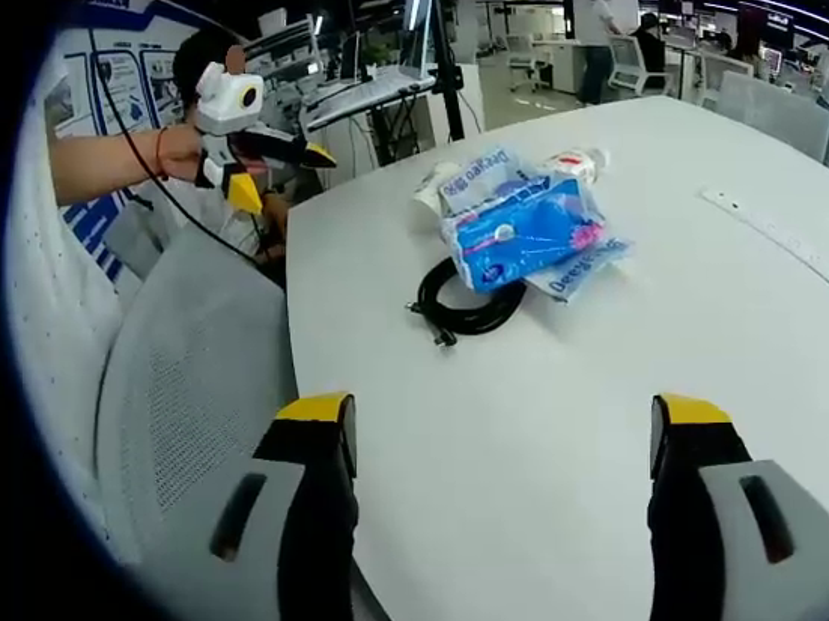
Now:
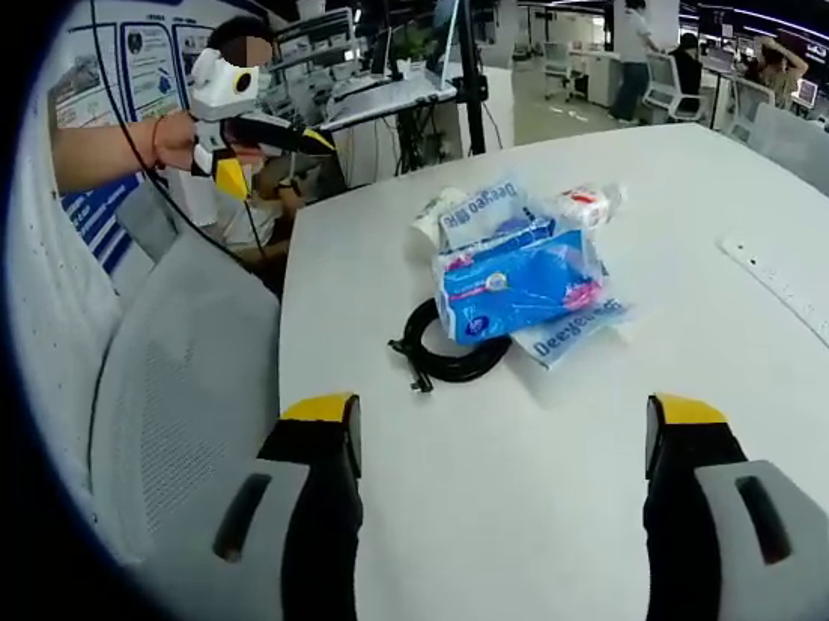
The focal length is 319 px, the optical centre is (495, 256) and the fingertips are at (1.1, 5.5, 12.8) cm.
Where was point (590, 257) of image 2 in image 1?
[587, 204]
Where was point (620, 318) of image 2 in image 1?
[621, 254]
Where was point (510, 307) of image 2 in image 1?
[521, 253]
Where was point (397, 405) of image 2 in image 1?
[421, 361]
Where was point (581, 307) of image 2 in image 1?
[586, 246]
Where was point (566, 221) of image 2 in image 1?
[560, 175]
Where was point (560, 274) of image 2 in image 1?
[562, 219]
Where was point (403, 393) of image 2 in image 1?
[426, 349]
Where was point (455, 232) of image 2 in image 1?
[455, 199]
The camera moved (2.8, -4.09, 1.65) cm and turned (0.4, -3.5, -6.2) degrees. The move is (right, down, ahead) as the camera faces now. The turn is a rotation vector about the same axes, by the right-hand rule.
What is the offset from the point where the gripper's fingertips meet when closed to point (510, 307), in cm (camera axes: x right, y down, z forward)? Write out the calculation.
In image 1: (521, 253)
Lens distortion: small
Corrected for the turn = (521, 253) rotated by (-0.4, 3.5, 6.2) degrees = (541, 259)
Shift in y = 259 - 307 = -48 px
Pixels from centre = 259 - 256 = 3 px
Depth = (focal length * move down - pixels from centre * move ahead) / shift = (319 * (-4.09) - 3 * 1.65) / (-48) = (-1304.71 - 4.95) / (-48) = -1309.66 / (-48) = 27.3 cm
Right of the camera = (x - centre x) * depth / focal length = (510 - 495) * 27.3 / 319 = 1.3 cm
Down from the camera = (y - centre y) * depth / focal length = (307 - 256) * 27.3 / 319 = 4.4 cm
From the fingertips = (right, down, depth) - fingertips = (1.3, 4.4, 27.3) - (1.1, 5.5, 12.8) = (0.2, -1.1, 14.5) cm
Between the fingers? no
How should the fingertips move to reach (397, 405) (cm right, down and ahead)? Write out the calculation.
In image 1: (421, 361)
Lens distortion: too large to triangulate
Depth ~ 24.4 cm
Right of the camera ~ -8.5 cm
Down from the camera ~ 12.8 cm
From the fingertips = (right, down, depth) - fingertips = (-8.5, 12.8, 24.4) - (1.1, 5.5, 12.8) = (-9.6, 7.3, 11.6) cm
Between the fingers? no
